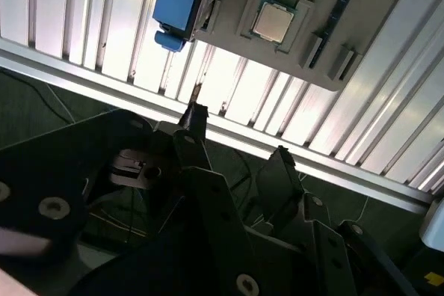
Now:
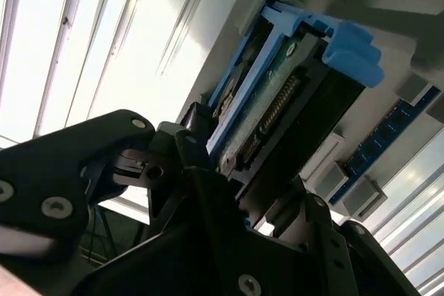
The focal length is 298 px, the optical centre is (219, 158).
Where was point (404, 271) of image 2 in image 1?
[403, 150]
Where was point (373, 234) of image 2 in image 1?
[364, 110]
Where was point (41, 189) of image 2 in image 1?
on the gripper
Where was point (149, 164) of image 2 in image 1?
on the gripper
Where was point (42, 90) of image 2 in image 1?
[65, 4]
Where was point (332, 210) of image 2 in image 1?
[319, 85]
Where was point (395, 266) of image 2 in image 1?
on the gripper
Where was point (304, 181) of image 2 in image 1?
[286, 53]
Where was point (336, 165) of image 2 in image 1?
[313, 34]
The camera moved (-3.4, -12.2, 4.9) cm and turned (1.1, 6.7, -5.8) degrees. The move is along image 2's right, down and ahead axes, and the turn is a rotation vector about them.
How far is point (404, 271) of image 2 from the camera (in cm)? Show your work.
Same point in image 1: (403, 150)
Lens distortion: small
Corrected for the turn = (403, 150) rotated by (-1.1, -6.7, 5.8) degrees = (358, 172)
Parallax in y = 172 − 271 = -99 px
Pixels from centre = 172 − 158 = 14 px
Depth = (focal length × move down − pixels from centre × move ahead) ÷ parallax = (298 × (-12.2) − 14 × 4.9) ÷ (-99) = (-3635.6 − 68.6) ÷ (-99) = -3704.2 ÷ (-99) = 37.4 cm
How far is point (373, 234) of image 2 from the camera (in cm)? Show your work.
Same point in image 1: (364, 110)
Lens distortion: small
Corrected for the turn = (364, 110) rotated by (-1.1, -6.7, 5.8) degrees = (326, 130)
Parallax in y = 130 − 234 = -104 px
Pixels from centre = 130 − 158 = -28 px
Depth = (focal length × move down − pixels from centre × move ahead) ÷ parallax = (298 × (-12.2) − (-28) × 4.9) ÷ (-104) = (-3635.6 − (-137.2)) ÷ (-104) = -3498.4 ÷ (-104) = 33.6 cm
